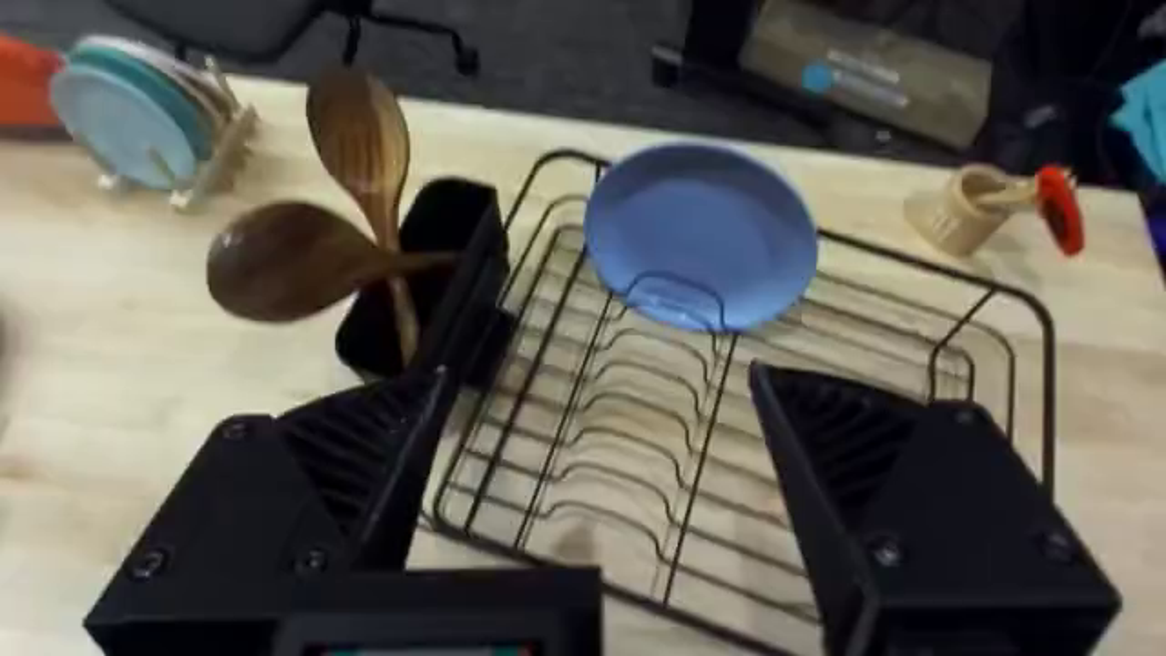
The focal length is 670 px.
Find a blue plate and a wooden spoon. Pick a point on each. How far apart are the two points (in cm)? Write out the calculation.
Blue plate: at (698, 225), depth ≈ 51.4 cm
Wooden spoon: at (294, 257), depth ≈ 33.4 cm
Difference across the image ≈ 23.6 cm
Depth difference = 51.4 - 33.4 = 18.0 cm
Total distance = sqrt(difference across the image^2 + depth difference^2) = sqrt(23.6^2 + 18.0^2) = 29.7 cm
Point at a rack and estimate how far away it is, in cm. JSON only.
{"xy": [609, 472], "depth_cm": 51.1}
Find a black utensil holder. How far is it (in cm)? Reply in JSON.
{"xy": [450, 221], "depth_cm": 49.8}
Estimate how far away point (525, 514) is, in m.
0.488
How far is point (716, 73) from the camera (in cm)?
188.6
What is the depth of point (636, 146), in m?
0.663
